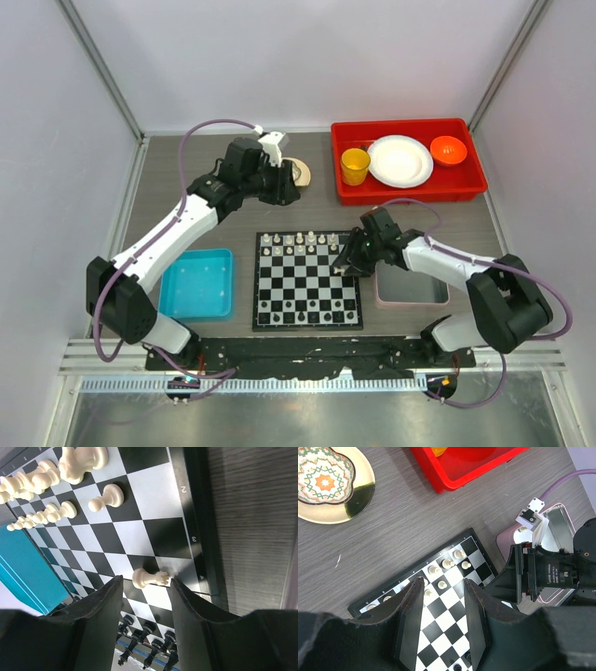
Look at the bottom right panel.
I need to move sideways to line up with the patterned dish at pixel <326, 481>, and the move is 0.196 m to the left.
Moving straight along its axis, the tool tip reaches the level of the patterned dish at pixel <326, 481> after 0.212 m.
